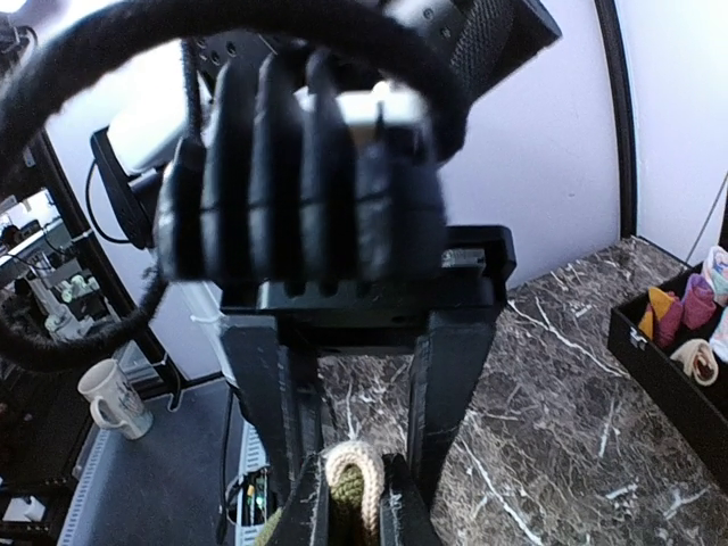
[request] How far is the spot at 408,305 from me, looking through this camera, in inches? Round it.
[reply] That's 4 in.
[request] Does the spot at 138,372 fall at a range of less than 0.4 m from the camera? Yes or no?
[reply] no
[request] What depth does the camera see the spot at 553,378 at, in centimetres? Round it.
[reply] It's about 48 cm away.
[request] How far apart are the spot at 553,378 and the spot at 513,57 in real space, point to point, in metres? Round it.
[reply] Somewhere around 0.48 m.
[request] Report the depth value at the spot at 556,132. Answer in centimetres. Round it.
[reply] Roughly 62 cm from the viewpoint.
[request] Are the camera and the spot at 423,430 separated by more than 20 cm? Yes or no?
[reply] no
